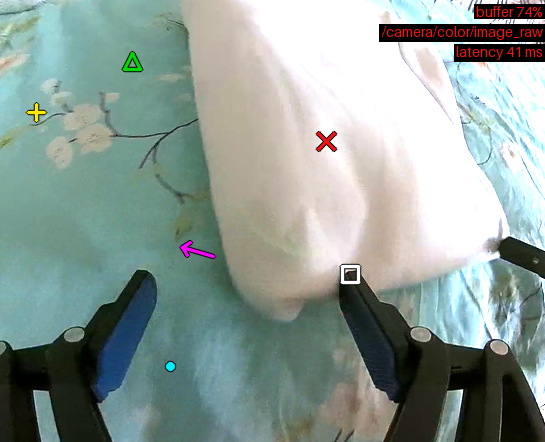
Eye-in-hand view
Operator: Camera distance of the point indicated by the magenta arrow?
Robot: 15.1 cm
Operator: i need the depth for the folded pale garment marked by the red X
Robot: 13.5 cm
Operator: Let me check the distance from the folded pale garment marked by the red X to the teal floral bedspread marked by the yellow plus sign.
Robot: 19.9 cm
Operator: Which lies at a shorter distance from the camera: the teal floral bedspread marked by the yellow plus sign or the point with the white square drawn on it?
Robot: the point with the white square drawn on it
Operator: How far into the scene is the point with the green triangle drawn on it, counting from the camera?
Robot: 19.9 cm
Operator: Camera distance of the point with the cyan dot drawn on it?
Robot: 12.3 cm
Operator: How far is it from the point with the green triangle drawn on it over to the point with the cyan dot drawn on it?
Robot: 22.2 cm
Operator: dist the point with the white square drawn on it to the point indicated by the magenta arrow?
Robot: 8.7 cm
